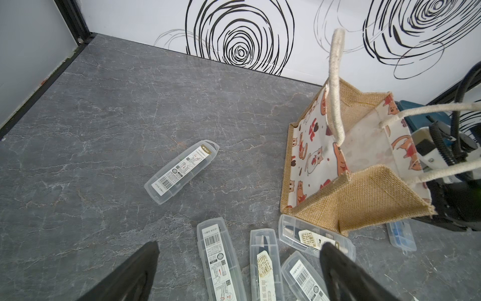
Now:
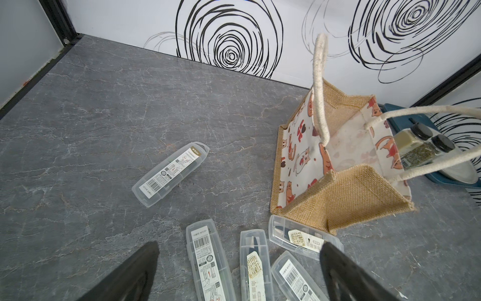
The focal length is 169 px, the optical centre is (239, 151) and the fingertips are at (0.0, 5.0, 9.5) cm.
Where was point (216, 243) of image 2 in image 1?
[226, 241]
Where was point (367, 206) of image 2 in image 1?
[382, 208]
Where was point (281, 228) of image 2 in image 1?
[291, 228]
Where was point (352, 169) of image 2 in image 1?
[368, 170]
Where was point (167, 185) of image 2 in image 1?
[179, 183]
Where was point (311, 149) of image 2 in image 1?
[324, 149]
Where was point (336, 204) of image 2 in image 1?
[348, 205]
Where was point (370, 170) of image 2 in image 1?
[387, 172]
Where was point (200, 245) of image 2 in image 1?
[210, 242]
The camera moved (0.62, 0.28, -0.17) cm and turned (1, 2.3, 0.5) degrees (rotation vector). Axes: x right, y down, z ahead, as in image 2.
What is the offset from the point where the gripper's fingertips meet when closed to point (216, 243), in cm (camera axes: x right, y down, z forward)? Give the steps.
In image 1: (226, 241)
Lens distortion: small
With the camera's turn undone = (226, 241) rotated by (-1, -2.3, -0.5) degrees = (220, 245)
Parallax in x = 220 - 216 = 4 px, too small to triangulate
Depth by eye ~ 24.1 cm
Right of the camera ~ -3.3 cm
Down from the camera ~ 12.3 cm
Offset = (right, down, depth) - fingertips = (-3.3, 12.3, 24.1) - (0.0, 5.0, 9.5) = (-3.3, 7.3, 14.6) cm
Between the fingers? no
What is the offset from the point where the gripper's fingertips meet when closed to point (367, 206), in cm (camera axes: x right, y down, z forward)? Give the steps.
In image 1: (382, 208)
Lens distortion: small
With the camera's turn undone = (382, 208) rotated by (-1, -2.3, -0.5) degrees = (372, 208)
Parallax in x = 372 - 367 = 5 px, too small to triangulate
Depth by eye ~ 24.5 cm
Right of the camera ~ 18.7 cm
Down from the camera ~ 7.5 cm
Offset = (right, down, depth) - fingertips = (18.7, 7.5, 24.5) - (0.0, 5.0, 9.5) = (18.7, 2.5, 15.0) cm
Between the fingers? no
